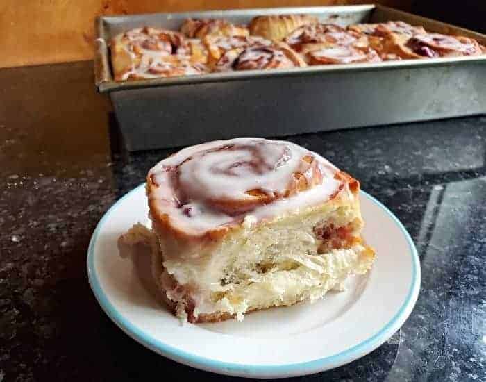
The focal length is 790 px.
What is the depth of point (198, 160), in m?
0.376
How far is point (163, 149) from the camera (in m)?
0.528
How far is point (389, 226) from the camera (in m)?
0.400
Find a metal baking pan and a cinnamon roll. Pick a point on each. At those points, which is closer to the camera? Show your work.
Metal baking pan: pixel (289, 88), depth ≈ 52.2 cm
Cinnamon roll: pixel (250, 228), depth ≈ 34.5 cm
Depths: 34.5 < 52.2
Answer: cinnamon roll
